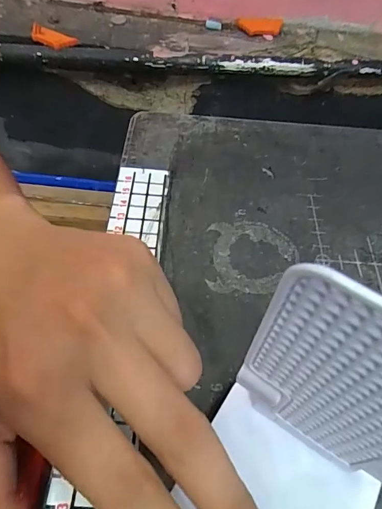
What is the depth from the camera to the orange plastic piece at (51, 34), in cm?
55.6
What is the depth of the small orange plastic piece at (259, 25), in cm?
61.3
